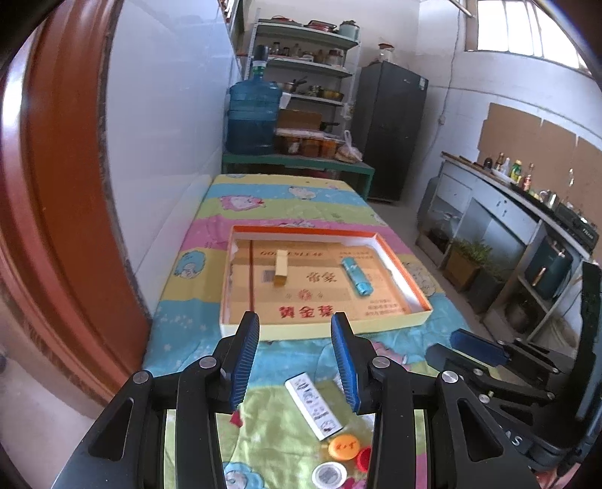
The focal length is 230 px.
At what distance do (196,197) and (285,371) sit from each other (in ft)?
1.522

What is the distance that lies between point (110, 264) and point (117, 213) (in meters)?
0.051

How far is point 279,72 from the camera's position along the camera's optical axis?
69.24 inches

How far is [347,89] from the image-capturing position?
1.800 m

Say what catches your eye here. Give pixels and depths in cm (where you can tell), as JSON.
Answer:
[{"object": "shallow orange-rimmed box", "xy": [326, 291], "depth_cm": 35.5}, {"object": "gold block", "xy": [281, 268], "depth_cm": 35.3}, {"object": "blue lighter", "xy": [356, 277], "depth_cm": 37.7}, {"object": "water jug", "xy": [252, 117]}, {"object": "white patterned stick", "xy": [312, 406], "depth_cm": 20.3}, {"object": "white round lid", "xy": [328, 475]}]

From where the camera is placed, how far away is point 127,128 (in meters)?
0.161

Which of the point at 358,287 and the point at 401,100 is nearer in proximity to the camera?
the point at 358,287

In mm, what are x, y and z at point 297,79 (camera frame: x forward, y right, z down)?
(1834, 12, -1811)

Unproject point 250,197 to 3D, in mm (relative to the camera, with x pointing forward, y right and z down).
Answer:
(624, -128, -170)

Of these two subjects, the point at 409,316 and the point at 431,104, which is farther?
the point at 431,104

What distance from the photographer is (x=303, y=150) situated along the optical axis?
1.143 metres

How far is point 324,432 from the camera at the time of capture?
0.593 feet

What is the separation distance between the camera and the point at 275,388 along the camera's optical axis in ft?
0.732

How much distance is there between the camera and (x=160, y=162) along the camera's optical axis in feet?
0.888

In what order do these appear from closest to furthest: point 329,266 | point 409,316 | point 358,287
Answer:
point 409,316
point 358,287
point 329,266

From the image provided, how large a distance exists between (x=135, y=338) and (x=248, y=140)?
1.070m

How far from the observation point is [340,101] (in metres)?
1.822

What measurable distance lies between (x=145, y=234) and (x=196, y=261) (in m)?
0.127
